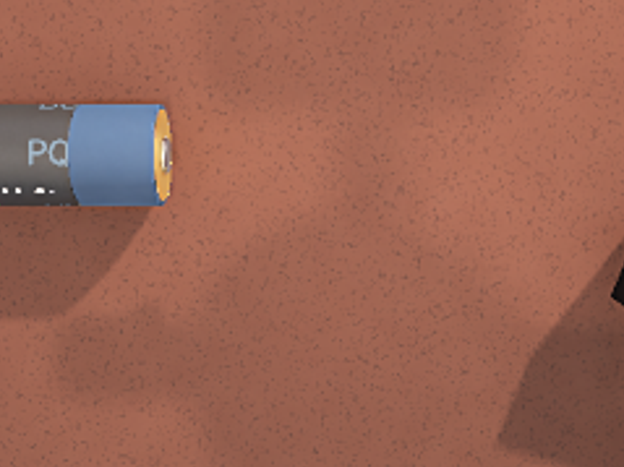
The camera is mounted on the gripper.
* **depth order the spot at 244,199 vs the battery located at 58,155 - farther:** spot at 244,199
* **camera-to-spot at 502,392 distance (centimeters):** 21.7
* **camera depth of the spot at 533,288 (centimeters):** 21.1
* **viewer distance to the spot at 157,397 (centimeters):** 21.7
